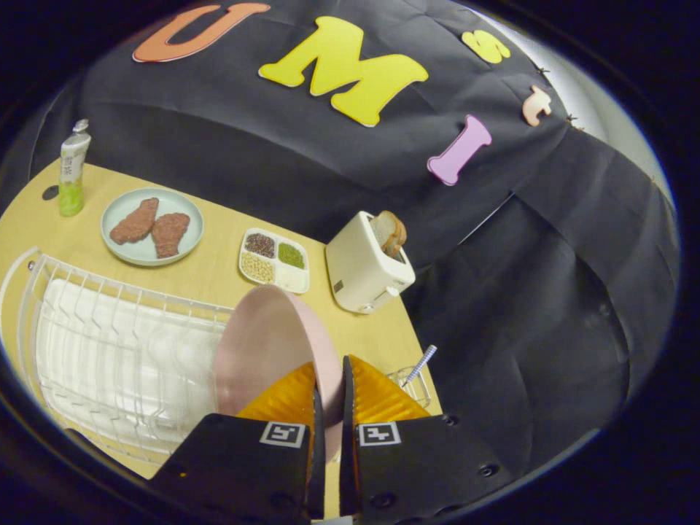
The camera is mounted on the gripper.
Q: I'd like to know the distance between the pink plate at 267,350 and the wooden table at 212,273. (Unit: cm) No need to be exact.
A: 25
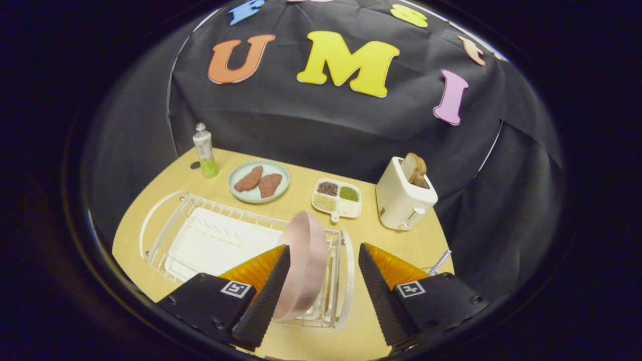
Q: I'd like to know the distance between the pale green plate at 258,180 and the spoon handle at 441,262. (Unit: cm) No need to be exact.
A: 57
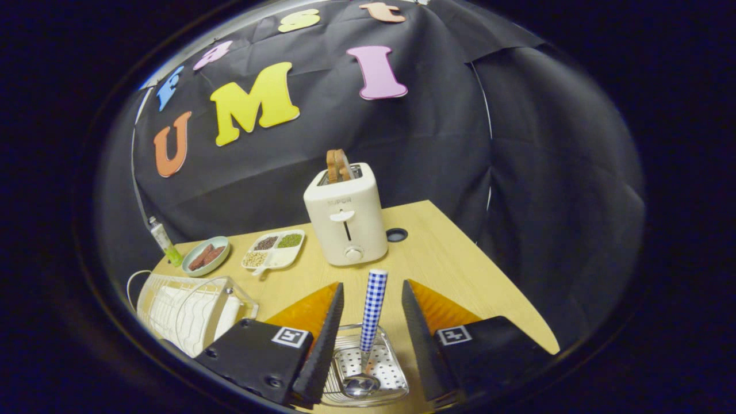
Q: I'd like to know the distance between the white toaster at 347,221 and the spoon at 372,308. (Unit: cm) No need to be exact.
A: 18
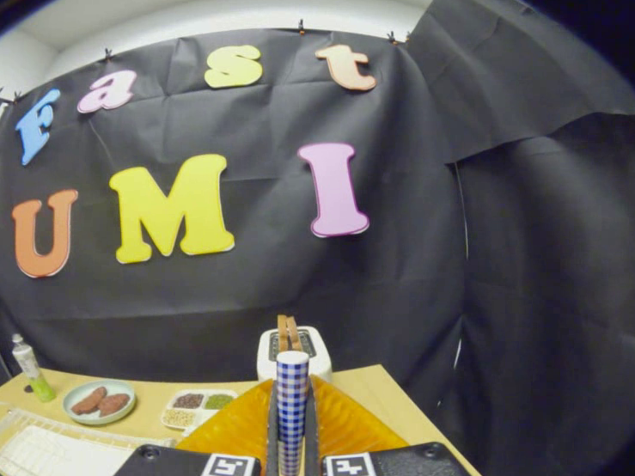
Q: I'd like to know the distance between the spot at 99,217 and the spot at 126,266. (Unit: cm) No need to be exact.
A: 19
